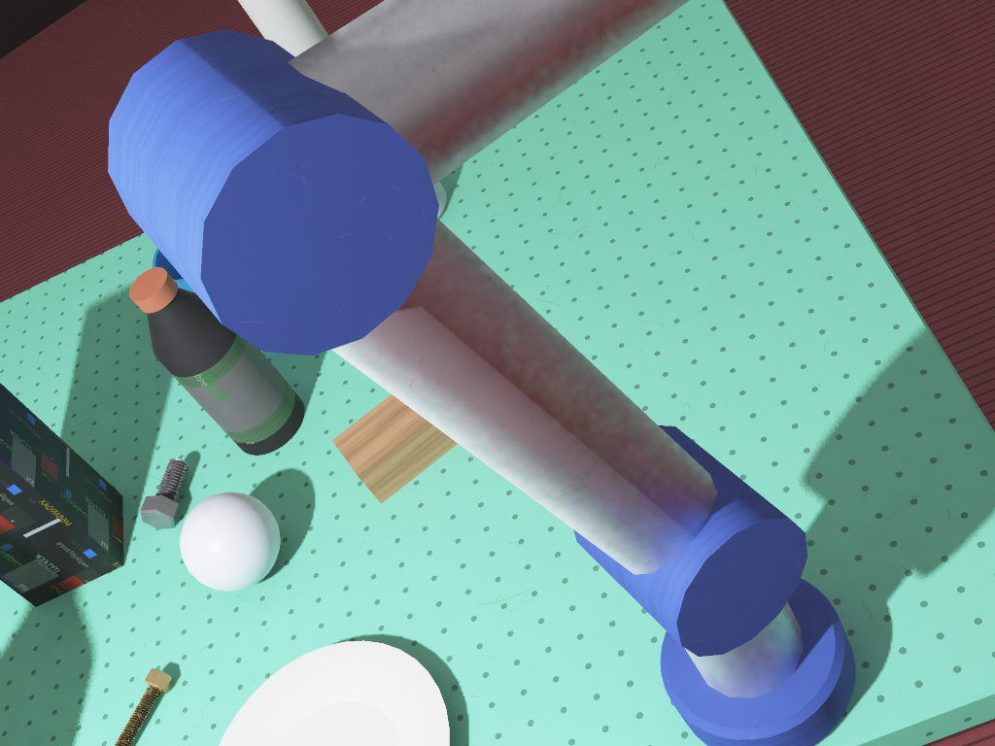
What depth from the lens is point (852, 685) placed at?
2.228ft

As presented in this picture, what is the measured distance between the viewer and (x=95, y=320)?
118.2cm

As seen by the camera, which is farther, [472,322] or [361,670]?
[361,670]

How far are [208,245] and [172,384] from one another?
0.749 meters

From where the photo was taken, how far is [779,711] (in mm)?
656

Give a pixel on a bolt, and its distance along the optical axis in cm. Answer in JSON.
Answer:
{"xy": [165, 497], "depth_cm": 96.1}

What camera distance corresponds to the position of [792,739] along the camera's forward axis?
660 millimetres

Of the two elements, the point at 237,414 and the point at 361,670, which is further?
the point at 237,414

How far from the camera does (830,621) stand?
67.5 centimetres

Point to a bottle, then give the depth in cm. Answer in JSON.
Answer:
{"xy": [218, 366], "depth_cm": 91.3}

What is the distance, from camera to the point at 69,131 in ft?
9.200

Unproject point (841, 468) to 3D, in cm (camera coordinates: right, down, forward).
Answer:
(20.3, 5.6, 77.1)

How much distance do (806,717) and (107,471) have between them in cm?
61.3

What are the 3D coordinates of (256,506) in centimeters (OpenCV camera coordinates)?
(-16.2, 9.0, 87.8)

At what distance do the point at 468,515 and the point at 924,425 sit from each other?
29.3cm

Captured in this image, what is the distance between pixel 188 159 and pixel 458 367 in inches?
4.75

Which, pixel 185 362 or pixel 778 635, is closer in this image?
pixel 778 635

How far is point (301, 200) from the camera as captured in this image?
36.4cm

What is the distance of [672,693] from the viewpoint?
0.687m
